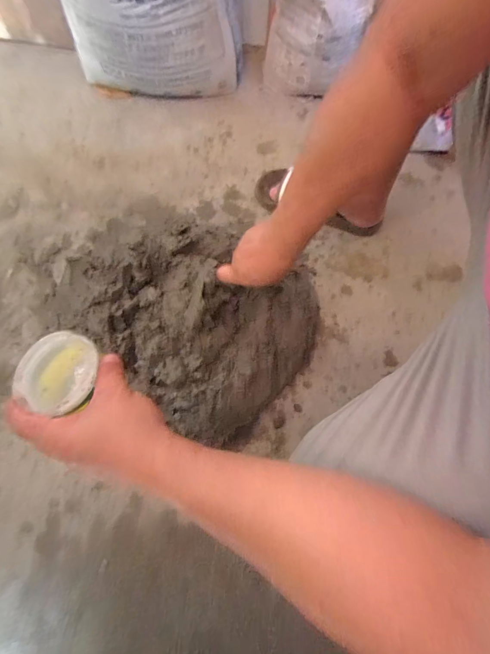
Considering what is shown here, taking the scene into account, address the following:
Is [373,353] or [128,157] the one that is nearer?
[373,353]

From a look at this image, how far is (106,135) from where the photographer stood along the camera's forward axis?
75.9cm

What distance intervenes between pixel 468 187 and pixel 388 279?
0.30m

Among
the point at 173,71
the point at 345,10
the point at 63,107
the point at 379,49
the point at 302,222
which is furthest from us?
the point at 63,107

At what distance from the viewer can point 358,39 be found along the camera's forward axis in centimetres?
66.5

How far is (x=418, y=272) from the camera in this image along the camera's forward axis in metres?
0.67

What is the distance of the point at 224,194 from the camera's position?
725 mm

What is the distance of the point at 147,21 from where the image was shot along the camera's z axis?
2.064 feet

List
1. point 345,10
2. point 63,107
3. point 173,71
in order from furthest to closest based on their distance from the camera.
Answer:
1. point 63,107
2. point 173,71
3. point 345,10

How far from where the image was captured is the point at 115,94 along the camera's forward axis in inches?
31.29

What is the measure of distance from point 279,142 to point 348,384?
570mm

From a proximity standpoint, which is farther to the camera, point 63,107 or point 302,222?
point 63,107

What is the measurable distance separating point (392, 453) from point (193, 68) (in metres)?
0.84

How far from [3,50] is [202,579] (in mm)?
1299

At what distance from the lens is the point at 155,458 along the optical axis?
0.25m

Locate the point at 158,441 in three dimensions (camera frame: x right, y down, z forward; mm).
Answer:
(-69, 91, 264)

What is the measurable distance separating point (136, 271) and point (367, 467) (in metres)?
0.51

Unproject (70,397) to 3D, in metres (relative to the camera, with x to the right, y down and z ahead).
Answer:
(-0.155, 0.062, 0.296)

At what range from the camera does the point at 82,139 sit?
0.78 meters

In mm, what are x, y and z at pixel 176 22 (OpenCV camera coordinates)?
(-132, -586, 639)

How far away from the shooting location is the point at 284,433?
1.906 feet

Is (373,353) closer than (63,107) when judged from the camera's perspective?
Yes

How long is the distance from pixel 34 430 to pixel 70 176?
639mm
